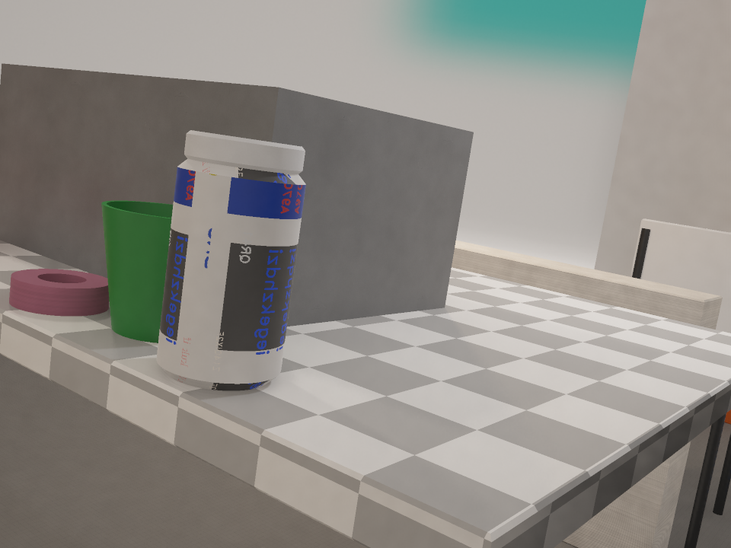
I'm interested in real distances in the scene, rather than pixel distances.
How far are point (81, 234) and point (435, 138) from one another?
0.32m

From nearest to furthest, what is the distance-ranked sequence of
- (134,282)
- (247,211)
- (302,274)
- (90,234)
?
1. (247,211)
2. (134,282)
3. (302,274)
4. (90,234)

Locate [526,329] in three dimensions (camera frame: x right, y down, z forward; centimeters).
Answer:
(14.6, 5.1, 69.5)

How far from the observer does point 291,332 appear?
1.820 feet

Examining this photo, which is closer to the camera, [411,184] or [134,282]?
[134,282]

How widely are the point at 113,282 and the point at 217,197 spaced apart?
0.13 m

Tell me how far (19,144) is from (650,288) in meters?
1.53

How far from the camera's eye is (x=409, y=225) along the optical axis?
0.67 meters

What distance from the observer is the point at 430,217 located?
69.3cm

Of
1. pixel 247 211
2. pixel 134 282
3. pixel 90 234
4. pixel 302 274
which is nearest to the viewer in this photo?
pixel 247 211

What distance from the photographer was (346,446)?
1.166ft

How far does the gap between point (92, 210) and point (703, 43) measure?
184.79 inches

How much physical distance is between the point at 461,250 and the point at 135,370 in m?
1.79

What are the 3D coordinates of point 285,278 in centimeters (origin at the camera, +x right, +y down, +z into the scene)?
(-4.3, 0.3, 41.2)

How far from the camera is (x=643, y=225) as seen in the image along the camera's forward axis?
2448mm

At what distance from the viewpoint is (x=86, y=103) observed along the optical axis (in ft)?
2.15

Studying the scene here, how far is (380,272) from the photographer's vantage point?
2.133 feet

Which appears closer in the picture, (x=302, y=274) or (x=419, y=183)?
(x=302, y=274)

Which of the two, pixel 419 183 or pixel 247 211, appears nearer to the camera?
pixel 247 211

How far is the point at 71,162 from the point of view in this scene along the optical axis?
2.206 ft

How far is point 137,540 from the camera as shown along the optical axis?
171.5 cm

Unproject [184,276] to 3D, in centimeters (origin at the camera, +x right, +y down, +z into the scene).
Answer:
(-9.4, 0.1, 39.6)

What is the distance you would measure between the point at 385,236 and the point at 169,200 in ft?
0.59
